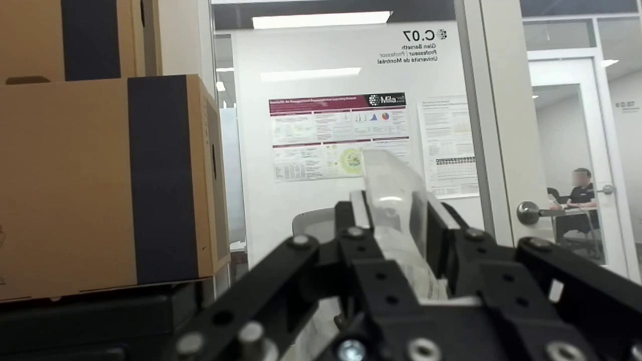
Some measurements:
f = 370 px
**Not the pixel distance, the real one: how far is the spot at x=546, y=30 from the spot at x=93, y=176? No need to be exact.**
around 3.8 metres

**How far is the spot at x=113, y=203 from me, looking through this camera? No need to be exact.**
around 1.0 metres

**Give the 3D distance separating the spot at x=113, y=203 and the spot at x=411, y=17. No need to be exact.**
around 2.4 metres

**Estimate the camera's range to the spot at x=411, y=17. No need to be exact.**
around 2.6 metres

